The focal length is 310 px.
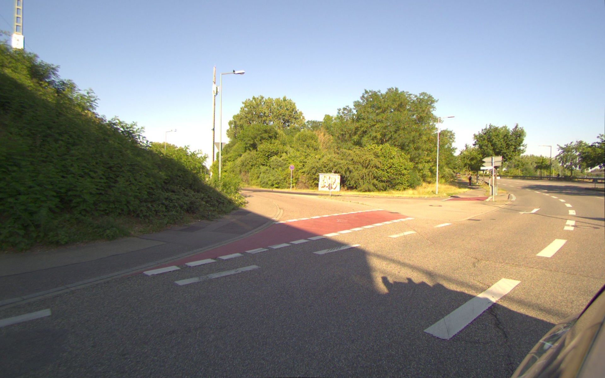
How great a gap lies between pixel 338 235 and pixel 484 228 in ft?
17.3

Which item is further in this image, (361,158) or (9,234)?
(361,158)

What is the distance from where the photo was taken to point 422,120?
155 ft

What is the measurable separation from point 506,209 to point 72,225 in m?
19.0

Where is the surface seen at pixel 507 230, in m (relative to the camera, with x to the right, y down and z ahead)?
(6.62, 1.38, 9.92)

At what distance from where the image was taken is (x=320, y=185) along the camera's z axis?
3845 cm

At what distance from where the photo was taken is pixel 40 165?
7.10 metres

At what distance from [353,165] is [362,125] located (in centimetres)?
1608

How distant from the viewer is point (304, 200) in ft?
67.3

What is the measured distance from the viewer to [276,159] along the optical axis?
4354 cm

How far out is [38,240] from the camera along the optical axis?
6.31m

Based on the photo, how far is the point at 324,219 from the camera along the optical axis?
1186cm

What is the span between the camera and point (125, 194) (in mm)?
8227

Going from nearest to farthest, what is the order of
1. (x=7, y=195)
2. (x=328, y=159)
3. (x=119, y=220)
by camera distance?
1. (x=7, y=195)
2. (x=119, y=220)
3. (x=328, y=159)

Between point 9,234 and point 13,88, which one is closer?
point 9,234

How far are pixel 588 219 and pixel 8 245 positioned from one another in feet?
60.8

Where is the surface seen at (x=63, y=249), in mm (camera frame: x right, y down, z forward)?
(-4759, 1237, 6329)

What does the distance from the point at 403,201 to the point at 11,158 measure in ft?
65.4

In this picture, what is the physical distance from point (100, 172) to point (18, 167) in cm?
156

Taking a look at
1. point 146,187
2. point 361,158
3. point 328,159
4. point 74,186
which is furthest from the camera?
point 328,159

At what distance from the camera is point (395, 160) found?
120 ft

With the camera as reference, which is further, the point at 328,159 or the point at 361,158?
the point at 328,159

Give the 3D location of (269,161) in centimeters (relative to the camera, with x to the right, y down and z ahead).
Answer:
(-421, -343, 4612)
